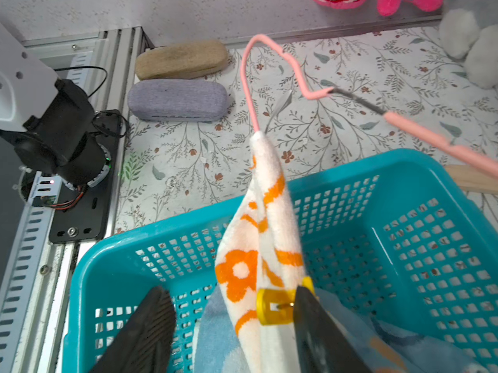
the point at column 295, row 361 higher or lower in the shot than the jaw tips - Lower
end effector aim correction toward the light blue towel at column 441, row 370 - Right: 7.3 inches, then down: 6.9 inches
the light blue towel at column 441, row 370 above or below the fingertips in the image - Below
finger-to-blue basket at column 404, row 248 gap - 11.0 inches
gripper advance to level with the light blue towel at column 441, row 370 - 2.6 inches
